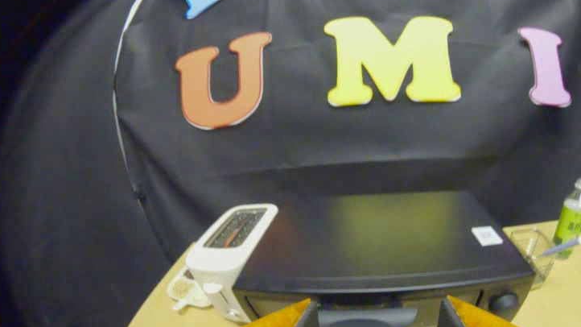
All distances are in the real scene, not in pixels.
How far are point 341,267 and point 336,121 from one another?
0.541 m

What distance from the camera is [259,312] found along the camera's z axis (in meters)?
0.248

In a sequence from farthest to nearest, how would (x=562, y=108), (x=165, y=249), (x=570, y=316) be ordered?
1. (x=165, y=249)
2. (x=562, y=108)
3. (x=570, y=316)

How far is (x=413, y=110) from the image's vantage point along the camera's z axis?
0.652 m

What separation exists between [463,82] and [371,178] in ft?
1.412

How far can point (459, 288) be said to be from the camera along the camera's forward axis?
0.172 metres

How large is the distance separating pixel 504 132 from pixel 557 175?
291 millimetres

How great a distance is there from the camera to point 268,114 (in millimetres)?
761

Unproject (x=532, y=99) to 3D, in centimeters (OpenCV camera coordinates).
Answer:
(69.3, -27.8, 51.4)

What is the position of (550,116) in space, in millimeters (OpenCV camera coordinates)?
(782, -231, 503)

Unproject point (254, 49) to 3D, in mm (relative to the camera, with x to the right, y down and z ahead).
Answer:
(-147, -410, 745)

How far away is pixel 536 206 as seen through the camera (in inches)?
22.13

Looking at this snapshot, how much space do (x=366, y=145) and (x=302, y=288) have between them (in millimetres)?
555

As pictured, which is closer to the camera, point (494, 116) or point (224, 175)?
point (494, 116)

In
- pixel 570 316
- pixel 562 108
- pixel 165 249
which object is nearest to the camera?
pixel 570 316

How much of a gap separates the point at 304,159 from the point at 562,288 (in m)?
0.748

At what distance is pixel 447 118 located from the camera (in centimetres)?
62.5

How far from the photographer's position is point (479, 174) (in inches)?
24.30

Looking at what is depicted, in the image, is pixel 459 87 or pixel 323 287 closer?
pixel 323 287

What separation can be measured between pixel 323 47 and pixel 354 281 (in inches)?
27.83

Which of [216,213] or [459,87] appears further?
[216,213]

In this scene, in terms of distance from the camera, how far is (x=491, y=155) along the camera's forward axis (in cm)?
59.8

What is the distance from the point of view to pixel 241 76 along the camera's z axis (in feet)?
2.515
